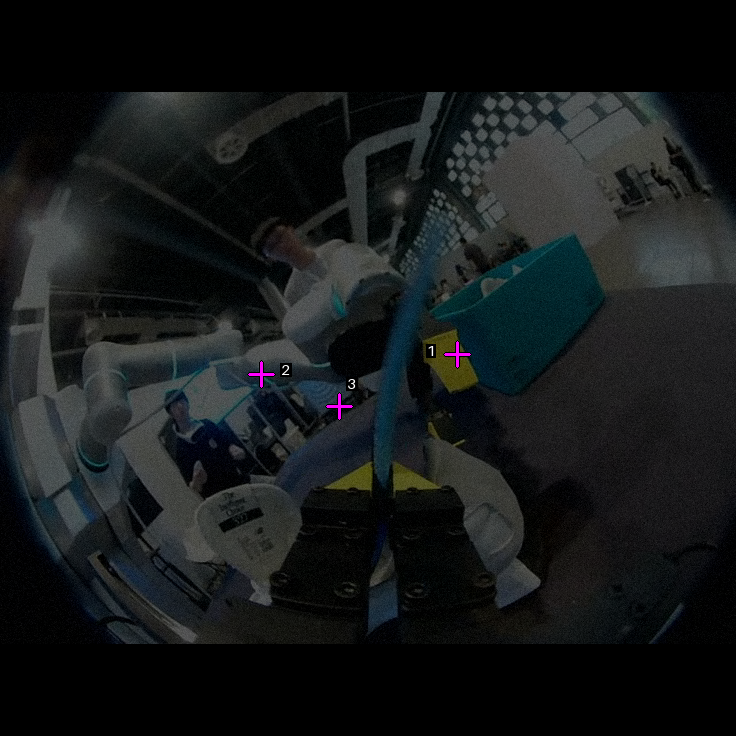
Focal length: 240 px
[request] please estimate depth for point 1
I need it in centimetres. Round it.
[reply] 16
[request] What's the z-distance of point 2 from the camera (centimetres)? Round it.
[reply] 50
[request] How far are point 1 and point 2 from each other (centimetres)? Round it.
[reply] 48
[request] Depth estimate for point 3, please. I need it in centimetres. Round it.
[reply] 358
